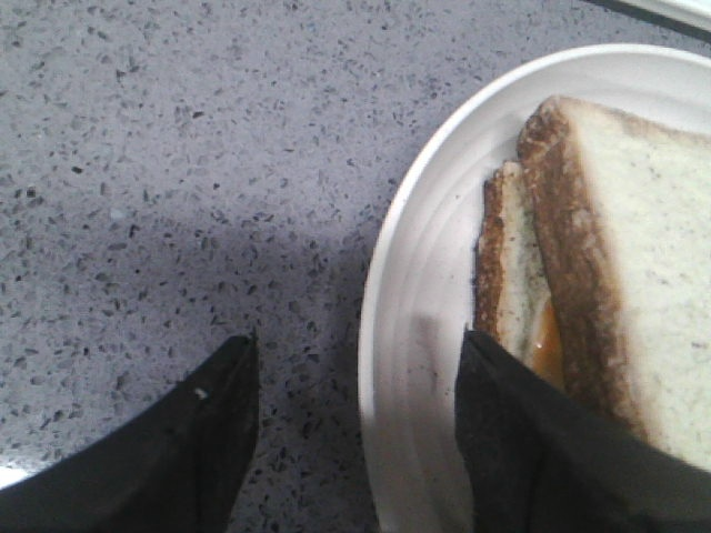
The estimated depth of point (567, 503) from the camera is 2.8 inches.
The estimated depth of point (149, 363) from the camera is 5.2 inches.
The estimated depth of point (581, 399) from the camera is 4.4 inches.
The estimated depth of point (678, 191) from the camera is 5.2 inches.
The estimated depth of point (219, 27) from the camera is 6.3 inches.
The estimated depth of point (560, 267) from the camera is 4.9 inches.
